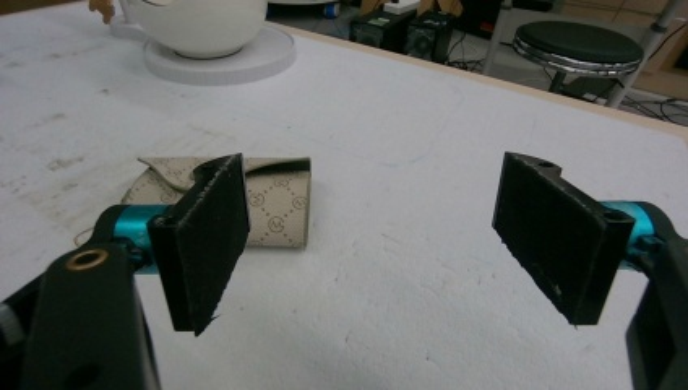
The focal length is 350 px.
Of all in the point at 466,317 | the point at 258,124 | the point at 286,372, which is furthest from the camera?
the point at 258,124

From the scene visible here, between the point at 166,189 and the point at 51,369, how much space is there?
16.4 centimetres

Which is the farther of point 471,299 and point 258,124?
point 258,124

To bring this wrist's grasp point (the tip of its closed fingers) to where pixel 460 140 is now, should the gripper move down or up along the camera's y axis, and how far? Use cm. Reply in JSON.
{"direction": "up", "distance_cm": 5.2}

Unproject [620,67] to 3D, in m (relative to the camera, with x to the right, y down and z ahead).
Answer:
(0.695, -0.318, 0.878)

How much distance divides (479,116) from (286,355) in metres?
0.274

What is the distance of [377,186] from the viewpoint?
248 millimetres

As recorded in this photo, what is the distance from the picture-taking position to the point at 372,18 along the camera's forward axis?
5.091 feet

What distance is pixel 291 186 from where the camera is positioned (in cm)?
20.1

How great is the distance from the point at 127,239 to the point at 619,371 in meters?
0.205

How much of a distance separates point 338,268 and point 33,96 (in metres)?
0.331

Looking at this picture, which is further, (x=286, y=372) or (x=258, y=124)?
(x=258, y=124)

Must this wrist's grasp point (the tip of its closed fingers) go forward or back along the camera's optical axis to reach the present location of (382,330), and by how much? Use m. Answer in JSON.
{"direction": "forward", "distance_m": 0.056}

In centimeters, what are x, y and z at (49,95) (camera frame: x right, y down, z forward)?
(-27.1, -9.2, 32.3)

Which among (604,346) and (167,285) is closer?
(167,285)

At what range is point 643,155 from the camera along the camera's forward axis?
0.972 feet

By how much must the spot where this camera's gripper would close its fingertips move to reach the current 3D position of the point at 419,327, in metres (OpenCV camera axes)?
(0.028, 0.058, 0.059)

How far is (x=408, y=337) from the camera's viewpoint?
0.167 m

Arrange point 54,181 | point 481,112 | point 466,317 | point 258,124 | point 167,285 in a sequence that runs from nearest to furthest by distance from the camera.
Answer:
point 167,285 < point 466,317 < point 54,181 < point 258,124 < point 481,112

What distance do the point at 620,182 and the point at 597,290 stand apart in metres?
0.246

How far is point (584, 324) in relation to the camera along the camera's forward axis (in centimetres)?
8.0

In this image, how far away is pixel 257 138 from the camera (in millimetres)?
284

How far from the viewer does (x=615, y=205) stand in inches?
3.29

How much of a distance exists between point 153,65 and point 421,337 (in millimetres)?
364

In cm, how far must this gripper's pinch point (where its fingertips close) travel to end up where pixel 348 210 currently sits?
11.7

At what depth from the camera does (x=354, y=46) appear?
49.8cm

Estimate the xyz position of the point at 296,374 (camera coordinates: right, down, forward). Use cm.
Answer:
(-2.0, 7.8, 15.2)
